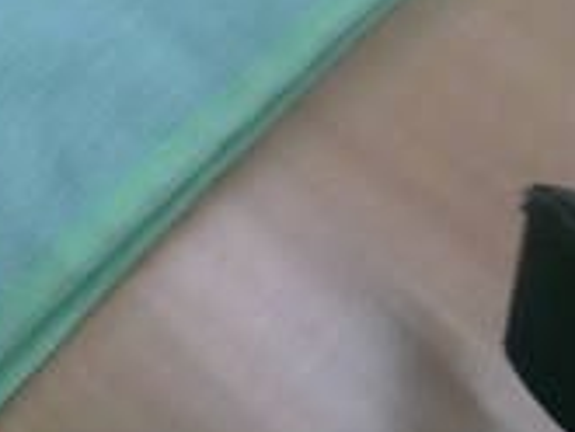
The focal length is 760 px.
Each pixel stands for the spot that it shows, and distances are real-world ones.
As the crow flies, point (374,311) to point (26,26) is 3 inches.
Point (416,175) has a depth from the camera of 5 inches.
The camera sees point (374,311) at a depth of 5 inches.
